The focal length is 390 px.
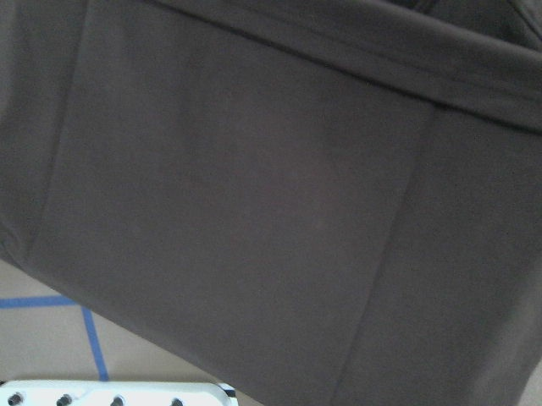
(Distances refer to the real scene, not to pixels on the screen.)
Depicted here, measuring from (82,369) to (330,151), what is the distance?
1.064ft

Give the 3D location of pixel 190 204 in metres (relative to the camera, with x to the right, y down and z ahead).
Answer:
(-0.065, 0.002, 0.309)

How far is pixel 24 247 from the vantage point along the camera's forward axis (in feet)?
1.195

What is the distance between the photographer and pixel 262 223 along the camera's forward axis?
0.298 m

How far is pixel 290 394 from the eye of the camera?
0.323 metres

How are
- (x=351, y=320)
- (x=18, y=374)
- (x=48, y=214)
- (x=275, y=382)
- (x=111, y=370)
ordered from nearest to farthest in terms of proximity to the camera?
1. (x=351, y=320)
2. (x=275, y=382)
3. (x=48, y=214)
4. (x=111, y=370)
5. (x=18, y=374)

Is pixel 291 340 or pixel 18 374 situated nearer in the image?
pixel 291 340

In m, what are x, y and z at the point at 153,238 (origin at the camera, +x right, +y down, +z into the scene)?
(-0.098, 0.030, 0.325)

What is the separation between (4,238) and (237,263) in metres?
0.228

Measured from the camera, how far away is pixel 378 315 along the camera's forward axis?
11.45 inches

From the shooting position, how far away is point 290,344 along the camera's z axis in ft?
1.021

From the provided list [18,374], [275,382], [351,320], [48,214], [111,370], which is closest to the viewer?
[351,320]

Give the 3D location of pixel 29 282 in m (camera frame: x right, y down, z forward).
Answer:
(-0.232, 0.078, 0.373)

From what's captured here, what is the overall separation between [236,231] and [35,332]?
0.821 feet

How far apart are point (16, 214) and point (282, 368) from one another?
0.892 feet

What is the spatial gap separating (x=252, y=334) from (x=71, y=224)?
18.5cm

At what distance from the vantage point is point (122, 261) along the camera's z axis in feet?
1.113

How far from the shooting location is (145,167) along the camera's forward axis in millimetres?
312

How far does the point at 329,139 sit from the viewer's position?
0.273 meters

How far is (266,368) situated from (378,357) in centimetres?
9.0

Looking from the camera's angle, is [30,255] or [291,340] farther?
[30,255]

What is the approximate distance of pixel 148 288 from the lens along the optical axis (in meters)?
0.338

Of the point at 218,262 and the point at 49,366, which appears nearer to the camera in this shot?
the point at 218,262
